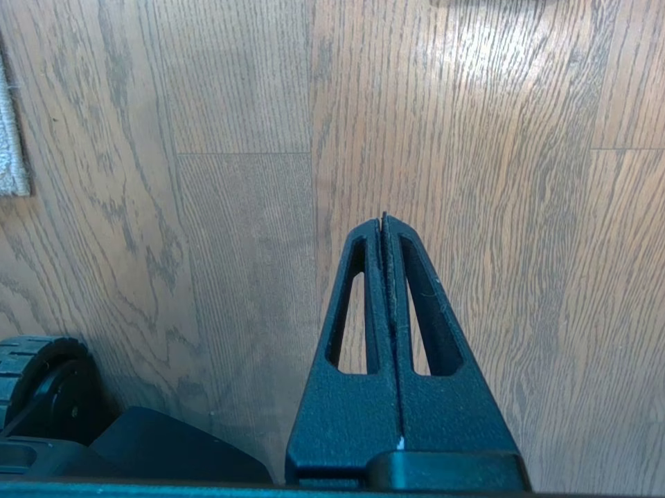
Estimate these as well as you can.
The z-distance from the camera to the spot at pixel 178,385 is 0.51 m.
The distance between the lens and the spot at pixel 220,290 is 0.46 m.
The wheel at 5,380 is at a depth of 0.39 m.
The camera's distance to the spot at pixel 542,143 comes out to 0.39 m.
